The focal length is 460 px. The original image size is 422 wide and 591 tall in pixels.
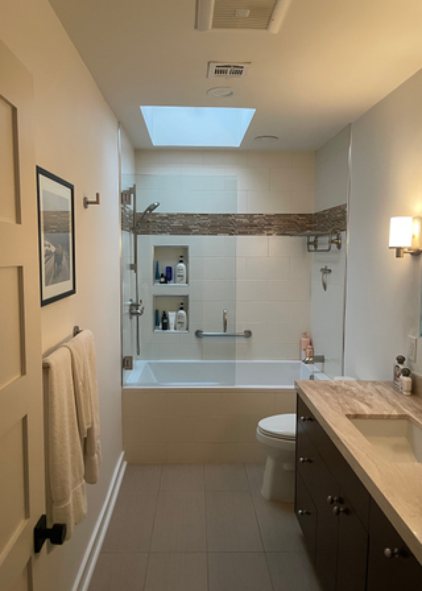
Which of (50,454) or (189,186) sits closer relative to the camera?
(50,454)

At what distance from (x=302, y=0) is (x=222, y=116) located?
2.29 m

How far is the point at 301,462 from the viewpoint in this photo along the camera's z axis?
2430mm

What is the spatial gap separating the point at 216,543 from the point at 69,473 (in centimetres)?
129

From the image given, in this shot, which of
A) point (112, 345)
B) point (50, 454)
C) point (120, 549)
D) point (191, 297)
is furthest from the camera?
point (191, 297)

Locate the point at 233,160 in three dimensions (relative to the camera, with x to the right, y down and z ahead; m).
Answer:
(0.20, -1.20, 4.11)

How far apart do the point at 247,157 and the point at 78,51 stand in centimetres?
223

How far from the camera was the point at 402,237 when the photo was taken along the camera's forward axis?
2242mm

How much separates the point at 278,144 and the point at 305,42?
183 cm

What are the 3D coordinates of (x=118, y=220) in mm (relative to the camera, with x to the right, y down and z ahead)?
(-645, -519, 3203)

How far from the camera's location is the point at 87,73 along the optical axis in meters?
2.30

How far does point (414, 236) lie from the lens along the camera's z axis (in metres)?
2.27

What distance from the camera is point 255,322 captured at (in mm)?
4250

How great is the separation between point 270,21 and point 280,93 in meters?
0.83

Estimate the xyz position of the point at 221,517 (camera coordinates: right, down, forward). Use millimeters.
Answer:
(60, 1318, 2748)

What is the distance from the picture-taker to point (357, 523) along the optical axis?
159 centimetres

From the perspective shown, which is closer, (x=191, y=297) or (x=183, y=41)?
(x=183, y=41)

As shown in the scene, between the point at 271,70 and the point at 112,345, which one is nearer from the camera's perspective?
the point at 271,70

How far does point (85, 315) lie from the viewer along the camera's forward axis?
7.57 feet

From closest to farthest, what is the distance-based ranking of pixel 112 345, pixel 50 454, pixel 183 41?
pixel 50 454
pixel 183 41
pixel 112 345

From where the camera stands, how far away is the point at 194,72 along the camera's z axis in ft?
7.61

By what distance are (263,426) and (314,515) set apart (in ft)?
2.67

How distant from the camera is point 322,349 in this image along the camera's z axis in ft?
12.7
